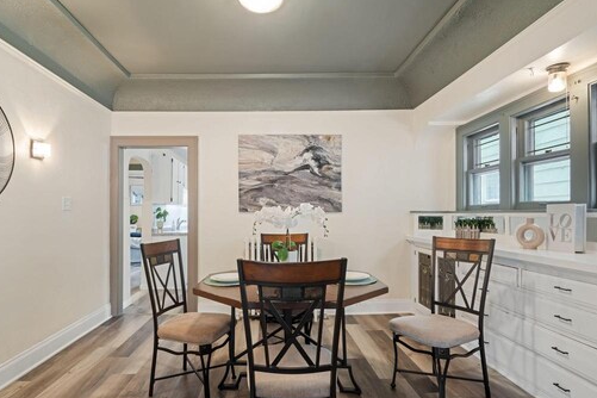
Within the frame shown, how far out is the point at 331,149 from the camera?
163 inches

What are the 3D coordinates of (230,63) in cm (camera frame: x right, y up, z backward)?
(-73, 142, -353)

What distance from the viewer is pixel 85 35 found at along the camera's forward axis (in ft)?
9.21

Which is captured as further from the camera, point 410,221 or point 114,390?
point 410,221

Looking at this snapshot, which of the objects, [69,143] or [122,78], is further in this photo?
[122,78]

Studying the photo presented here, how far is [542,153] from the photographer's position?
311cm

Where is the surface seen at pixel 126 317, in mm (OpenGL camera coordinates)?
(-2007, -1382, -3751)

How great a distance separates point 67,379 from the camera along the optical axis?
2352 mm

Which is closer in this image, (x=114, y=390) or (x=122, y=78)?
(x=114, y=390)

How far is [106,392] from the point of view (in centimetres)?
221

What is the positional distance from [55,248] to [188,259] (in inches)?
56.2

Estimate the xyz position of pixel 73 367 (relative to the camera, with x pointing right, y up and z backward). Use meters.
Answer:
(-1.81, -1.35, -2.54)

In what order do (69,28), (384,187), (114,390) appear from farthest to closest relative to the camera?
(384,187)
(69,28)
(114,390)

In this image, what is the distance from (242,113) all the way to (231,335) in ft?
8.68

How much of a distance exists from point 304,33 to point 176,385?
303cm

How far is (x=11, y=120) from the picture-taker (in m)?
2.33

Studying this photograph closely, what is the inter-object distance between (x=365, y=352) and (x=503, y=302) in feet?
3.84

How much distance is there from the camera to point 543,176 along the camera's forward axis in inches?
124

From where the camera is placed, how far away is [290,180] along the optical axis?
4063mm

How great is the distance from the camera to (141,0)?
8.03 ft

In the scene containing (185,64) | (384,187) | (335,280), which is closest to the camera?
(335,280)

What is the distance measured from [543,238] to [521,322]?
2.07ft

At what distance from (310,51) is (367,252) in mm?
2346
